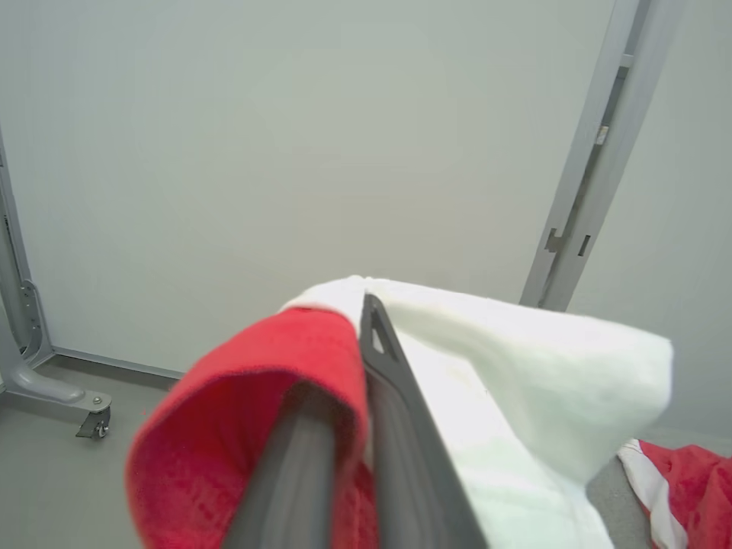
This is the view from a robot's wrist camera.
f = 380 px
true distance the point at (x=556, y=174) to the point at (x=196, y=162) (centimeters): 57
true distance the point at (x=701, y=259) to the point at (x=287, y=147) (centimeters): 67
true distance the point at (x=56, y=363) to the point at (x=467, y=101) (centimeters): 101
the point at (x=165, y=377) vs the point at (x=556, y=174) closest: point at (x=556, y=174)
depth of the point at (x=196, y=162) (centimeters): 60
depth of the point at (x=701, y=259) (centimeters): 60
